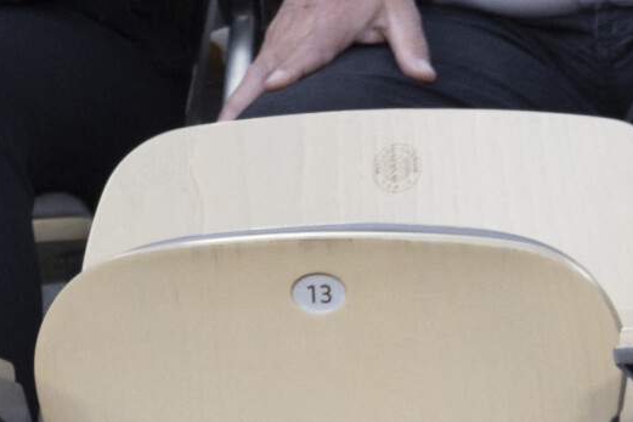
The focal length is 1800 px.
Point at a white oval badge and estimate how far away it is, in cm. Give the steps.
Pixel: (318, 293)
Edge pixels: (292, 292), (344, 294)
Apparent size = sqrt((344 - 292)^2 + (294 - 292)^2) = 52 px
Physical size ≈ 4.0 cm
Distance from the camera = focal length * physical size / apparent size = 1800 * 4.0 / 52 = 138.5 cm
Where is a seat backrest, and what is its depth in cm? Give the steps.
Pixel: (323, 386)
Edge pixels: (41, 405), (610, 366)
Apparent size = sqrt((610 - 41)^2 + (405 - 366)^2) = 570 px
Physical size ≈ 44.7 cm
Distance from the camera = focal length * physical size / apparent size = 1800 * 44.7 / 570 = 141.2 cm
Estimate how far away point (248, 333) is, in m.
1.402
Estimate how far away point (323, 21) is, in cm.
206.3
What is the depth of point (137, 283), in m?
1.403
